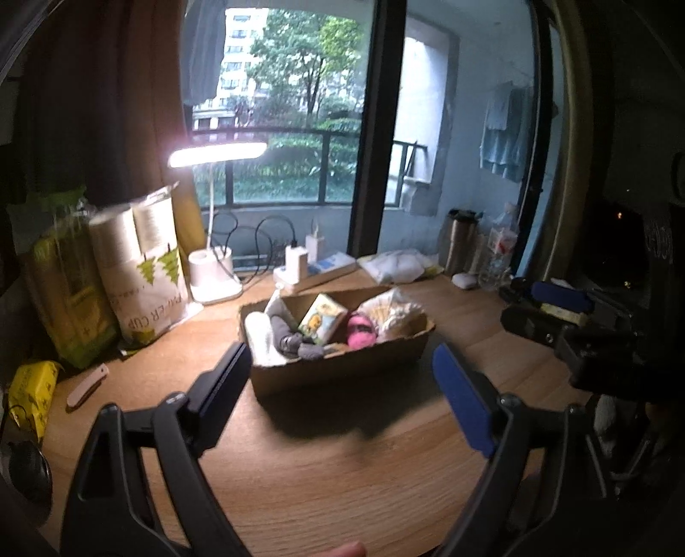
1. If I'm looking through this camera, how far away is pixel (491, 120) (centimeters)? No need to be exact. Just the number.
149
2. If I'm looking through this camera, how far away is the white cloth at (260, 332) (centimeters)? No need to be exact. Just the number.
34
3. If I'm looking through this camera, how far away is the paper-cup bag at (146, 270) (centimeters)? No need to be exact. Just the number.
30
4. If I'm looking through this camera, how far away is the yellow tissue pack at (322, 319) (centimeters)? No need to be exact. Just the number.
39
